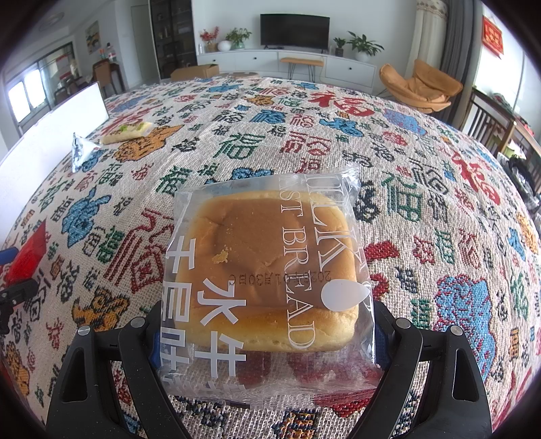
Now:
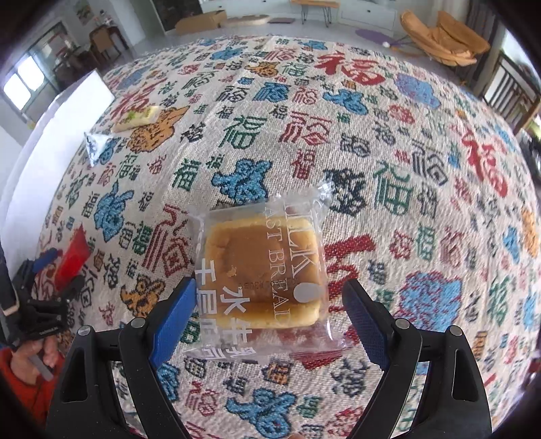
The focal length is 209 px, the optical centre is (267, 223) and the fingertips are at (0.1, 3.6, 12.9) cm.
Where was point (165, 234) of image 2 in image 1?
[139, 240]
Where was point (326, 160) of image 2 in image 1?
[332, 168]
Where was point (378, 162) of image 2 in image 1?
[383, 172]
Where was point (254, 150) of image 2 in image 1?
[253, 160]
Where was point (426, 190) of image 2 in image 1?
[434, 196]
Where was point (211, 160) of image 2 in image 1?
[204, 169]
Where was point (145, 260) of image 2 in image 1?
[109, 270]
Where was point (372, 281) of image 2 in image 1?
[404, 289]
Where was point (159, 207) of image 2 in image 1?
[137, 211]
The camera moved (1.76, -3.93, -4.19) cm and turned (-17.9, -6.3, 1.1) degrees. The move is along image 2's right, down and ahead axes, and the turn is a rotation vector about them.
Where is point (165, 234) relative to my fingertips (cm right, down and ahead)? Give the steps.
Same point in image 1: (139, 240)
Lens distortion: large, but it has little effect on this depth
Corrected for the turn = (139, 240) rotated by (17.9, 6.3, -1.1) degrees = (166, 177)
Disparity in y = 177 − 234 = -57 px
Pixels from centre = 177 − 223 = -46 px
Depth = (focal length × move down − pixels from centre × move ahead) / disparity = (209 × (-3.93) − (-46) × (-4.19)) / (-57) = (-821.37 − 192.74) / (-57) = -1014.11 / (-57) = 17.8 cm
Right of the camera ≈ -9.6 cm
Down from the camera ≈ 1.0 cm
From the fingertips = (right, down, depth) − fingertips = (-9.6, 1.0, 17.8) − (0.1, 3.6, 12.9) = (-9.7, -2.6, 4.9) cm
Between the fingers? no
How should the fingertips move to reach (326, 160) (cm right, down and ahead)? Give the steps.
Same point in image 1: (332, 168)
Lens distortion: small
Corrected for the turn = (332, 168) rotated by (17.9, 6.3, -1.1) degrees = (369, 82)
Disparity in y = 82 − 160 = -78 px
Pixels from centre = 82 − 223 = -141 px
Depth = (focal length × move down − pixels from centre × move ahead) / disparity = (209 × (-3.93) − (-141) × (-4.19)) / (-78) = (-821.37 − 590.79) / (-78) = -1412.16 / (-78) = 18.1 cm
Right of the camera ≈ 5.4 cm
Down from the camera ≈ -5.8 cm
From the fingertips = (right, down, depth) − fingertips = (5.4, -5.8, 18.1) − (0.1, 3.6, 12.9) = (5.3, -9.4, 5.2) cm
Between the fingers? no
